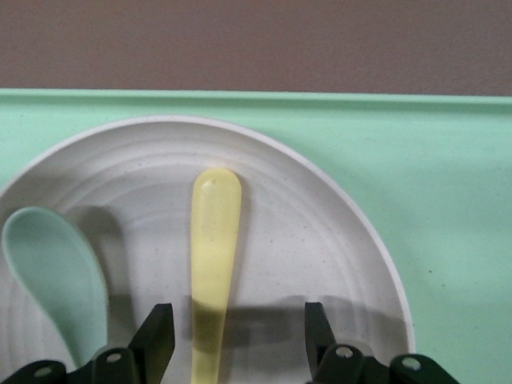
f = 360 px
If you covered the half of the photo that does show the part of the tray located at (x=449, y=175), which half would stay visible, right or left? left
From the viewpoint of someone looking out from the camera, is the tray located at (x=449, y=175) on their left or right? right
